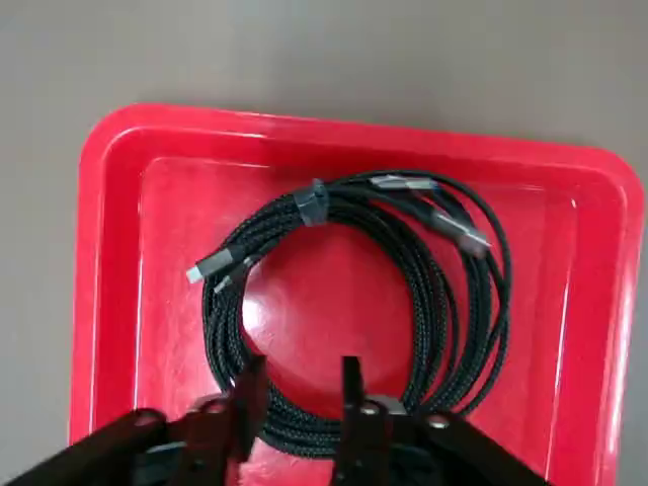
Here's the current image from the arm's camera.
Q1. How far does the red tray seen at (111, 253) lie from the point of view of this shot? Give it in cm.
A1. 22.7 centimeters

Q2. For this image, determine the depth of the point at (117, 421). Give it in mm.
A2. 102 millimeters

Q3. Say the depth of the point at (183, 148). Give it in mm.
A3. 235 millimeters

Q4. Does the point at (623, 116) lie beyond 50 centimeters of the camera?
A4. nope

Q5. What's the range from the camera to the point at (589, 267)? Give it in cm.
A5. 25.9 centimeters

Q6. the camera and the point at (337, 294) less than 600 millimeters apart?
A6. yep

